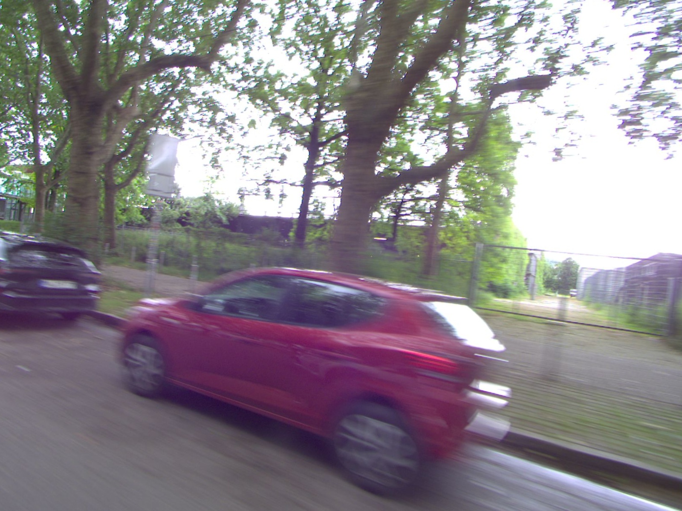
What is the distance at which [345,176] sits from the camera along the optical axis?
6995 mm

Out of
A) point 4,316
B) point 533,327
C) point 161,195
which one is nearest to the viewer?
point 4,316

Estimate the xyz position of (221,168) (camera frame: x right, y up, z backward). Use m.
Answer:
(-8.48, 5.91, -29.43)

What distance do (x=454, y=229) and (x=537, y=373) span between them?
2035 centimetres

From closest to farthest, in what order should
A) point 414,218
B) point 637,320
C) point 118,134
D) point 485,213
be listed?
point 118,134 → point 637,320 → point 485,213 → point 414,218

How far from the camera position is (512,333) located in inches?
474

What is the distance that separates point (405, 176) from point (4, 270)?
6.47 metres

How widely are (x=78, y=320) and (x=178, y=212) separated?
41.4 meters

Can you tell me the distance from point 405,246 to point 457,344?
81.3ft

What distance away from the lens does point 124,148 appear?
26.3 metres

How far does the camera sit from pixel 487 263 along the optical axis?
70.2 feet

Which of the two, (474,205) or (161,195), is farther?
(474,205)

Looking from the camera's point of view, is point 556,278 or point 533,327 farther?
point 556,278

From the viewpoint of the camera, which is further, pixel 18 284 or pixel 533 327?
pixel 533 327

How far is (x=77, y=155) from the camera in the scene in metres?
10.7

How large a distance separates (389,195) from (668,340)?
37.1ft

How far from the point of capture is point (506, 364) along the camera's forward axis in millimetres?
7640

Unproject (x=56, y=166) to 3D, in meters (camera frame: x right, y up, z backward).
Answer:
(-21.42, 6.48, -30.80)

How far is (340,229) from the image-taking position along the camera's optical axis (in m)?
6.94

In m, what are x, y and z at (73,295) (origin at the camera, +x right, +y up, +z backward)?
(-4.45, -0.64, -6.76)

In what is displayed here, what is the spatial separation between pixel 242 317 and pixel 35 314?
4.82 metres

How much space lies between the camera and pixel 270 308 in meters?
3.65

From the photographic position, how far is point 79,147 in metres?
10.7
